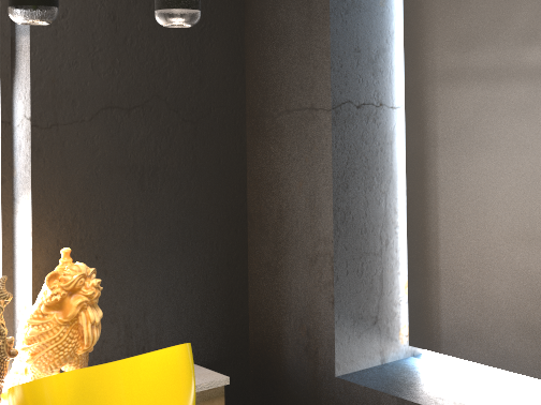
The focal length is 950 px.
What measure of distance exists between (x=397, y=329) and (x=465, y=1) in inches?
63.1

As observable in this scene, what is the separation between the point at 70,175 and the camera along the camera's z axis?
433 cm

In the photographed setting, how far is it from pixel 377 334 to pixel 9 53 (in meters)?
2.12

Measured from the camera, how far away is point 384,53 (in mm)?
4451

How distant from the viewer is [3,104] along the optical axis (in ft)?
14.3

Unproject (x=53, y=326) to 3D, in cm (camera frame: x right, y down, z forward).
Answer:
(-82, 46, 384)

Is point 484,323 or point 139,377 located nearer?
point 139,377

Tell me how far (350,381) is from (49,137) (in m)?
1.70

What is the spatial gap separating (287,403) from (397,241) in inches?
37.0

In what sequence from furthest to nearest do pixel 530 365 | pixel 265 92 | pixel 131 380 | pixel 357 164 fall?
pixel 265 92 > pixel 357 164 > pixel 530 365 > pixel 131 380

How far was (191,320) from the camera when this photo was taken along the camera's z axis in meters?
4.75

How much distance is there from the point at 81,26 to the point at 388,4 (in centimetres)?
142

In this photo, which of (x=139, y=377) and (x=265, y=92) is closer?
(x=139, y=377)

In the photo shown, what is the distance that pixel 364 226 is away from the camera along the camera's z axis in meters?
4.45

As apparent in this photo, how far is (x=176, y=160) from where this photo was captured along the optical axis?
15.2ft

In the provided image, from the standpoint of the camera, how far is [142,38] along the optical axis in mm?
4469

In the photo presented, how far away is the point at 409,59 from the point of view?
445 cm

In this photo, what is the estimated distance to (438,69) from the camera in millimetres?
4303

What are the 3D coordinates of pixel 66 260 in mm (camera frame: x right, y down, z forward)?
(-799, 222, 3921)

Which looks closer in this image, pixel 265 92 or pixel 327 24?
pixel 327 24

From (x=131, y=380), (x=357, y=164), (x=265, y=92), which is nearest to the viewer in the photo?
(x=131, y=380)

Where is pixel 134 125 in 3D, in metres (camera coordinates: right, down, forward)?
(-0.63, -0.36, 4.49)

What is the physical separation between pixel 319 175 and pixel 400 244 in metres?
0.56
